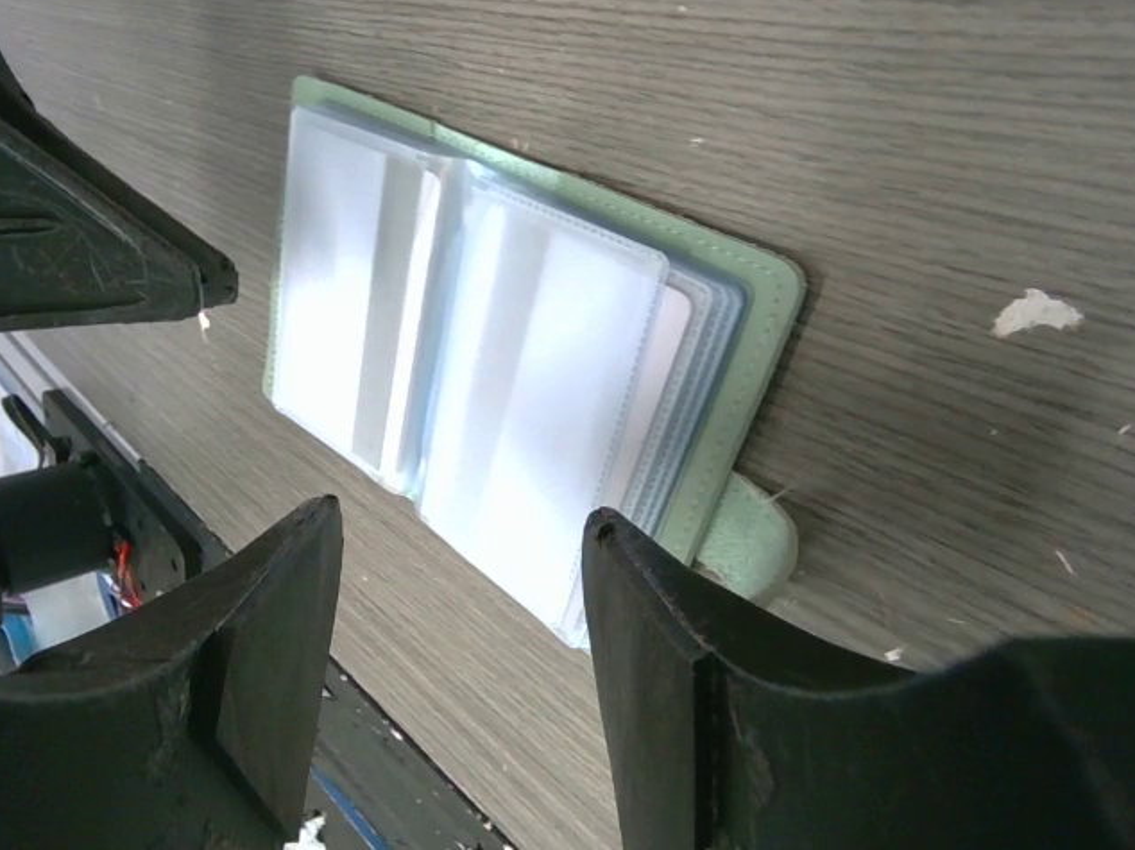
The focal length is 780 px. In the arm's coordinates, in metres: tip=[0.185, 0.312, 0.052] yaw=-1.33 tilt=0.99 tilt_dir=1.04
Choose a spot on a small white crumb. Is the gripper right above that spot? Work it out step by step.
Small white crumb: at (1033, 312)
Going straight down, the gripper lands at: (570, 486)
Error right in the image ≈ 0.079 m
Error up in the image ≈ 0.044 m
Image right, in the arm's axes = (cos(yaw), sin(yaw)) = (cos(-1.33), sin(-1.33)) = (0.238, -0.971)
Image up, in the arm's axes = (-sin(yaw), cos(yaw)) = (0.971, 0.238)
Move = error right × image right + error up × image up = 0.079 × (0.238, -0.971) + 0.044 × (0.971, 0.238) = (0.062, -0.066) m
New position = tip + move = (0.185, 0.312) + (0.062, -0.066) = (0.247, 0.246) m
Distance to move = √(0.062² + (-0.066)²) = 0.091 m
Lined up (within 0.02 m)? 0.091 ≥ 0.02, so no
